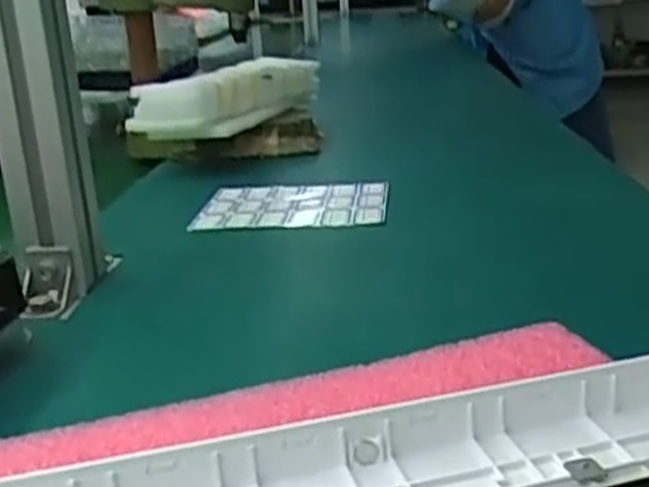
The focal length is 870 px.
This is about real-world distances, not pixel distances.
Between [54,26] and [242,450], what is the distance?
327mm

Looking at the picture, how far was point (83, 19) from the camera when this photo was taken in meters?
1.018

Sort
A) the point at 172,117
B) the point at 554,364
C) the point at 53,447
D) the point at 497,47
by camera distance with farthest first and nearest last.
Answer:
1. the point at 497,47
2. the point at 172,117
3. the point at 554,364
4. the point at 53,447

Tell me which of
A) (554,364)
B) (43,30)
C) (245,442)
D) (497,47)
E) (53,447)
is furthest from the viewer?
(497,47)

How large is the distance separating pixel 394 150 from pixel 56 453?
938mm

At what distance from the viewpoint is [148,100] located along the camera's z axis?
2.705 feet

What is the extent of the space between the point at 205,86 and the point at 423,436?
0.604 m

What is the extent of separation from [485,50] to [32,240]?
5.886 feet

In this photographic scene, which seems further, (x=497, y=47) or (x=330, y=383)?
(x=497, y=47)

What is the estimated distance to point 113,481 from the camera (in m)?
0.252

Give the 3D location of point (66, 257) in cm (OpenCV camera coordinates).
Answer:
(-15.5, 0.9, 52.5)

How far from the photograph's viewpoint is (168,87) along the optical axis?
821mm

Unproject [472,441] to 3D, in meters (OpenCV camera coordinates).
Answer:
(0.048, 0.064, 0.278)

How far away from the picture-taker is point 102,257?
56.3cm

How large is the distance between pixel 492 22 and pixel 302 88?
116.2 cm

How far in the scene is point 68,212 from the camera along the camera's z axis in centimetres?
52.1

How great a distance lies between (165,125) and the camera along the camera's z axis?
82.2cm

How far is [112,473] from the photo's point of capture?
9.92 inches

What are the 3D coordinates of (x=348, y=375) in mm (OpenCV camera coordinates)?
(10, 54, 353)

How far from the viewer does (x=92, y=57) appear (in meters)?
1.046

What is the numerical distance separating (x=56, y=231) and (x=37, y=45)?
108 mm

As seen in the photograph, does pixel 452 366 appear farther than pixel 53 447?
Yes

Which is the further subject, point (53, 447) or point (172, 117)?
point (172, 117)
